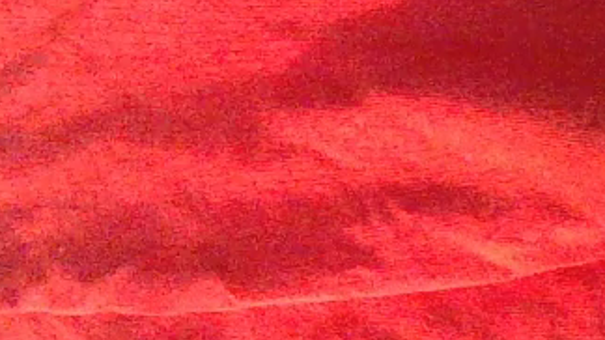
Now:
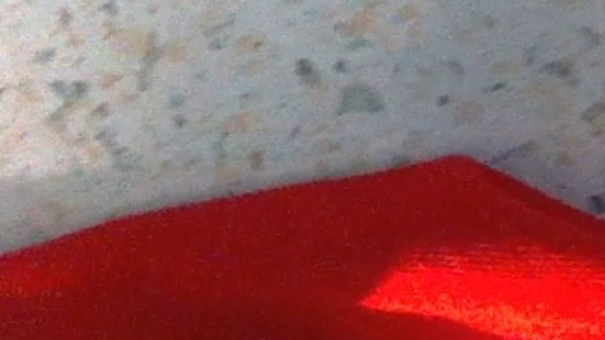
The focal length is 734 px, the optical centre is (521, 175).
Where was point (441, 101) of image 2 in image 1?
out of view
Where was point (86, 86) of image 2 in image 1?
out of view
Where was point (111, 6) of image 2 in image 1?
out of view
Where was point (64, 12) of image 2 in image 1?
out of view
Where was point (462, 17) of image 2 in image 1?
out of view
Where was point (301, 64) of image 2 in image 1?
out of view
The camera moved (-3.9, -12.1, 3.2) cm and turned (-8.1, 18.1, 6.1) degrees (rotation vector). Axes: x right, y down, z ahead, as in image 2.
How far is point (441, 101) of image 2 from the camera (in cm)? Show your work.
Same point in image 1: out of view, so can't triangulate
Estimated depth ≈ 8.9 cm
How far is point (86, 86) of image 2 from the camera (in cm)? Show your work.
Same point in image 1: out of view, so can't triangulate
Estimated depth ≈ 8.9 cm
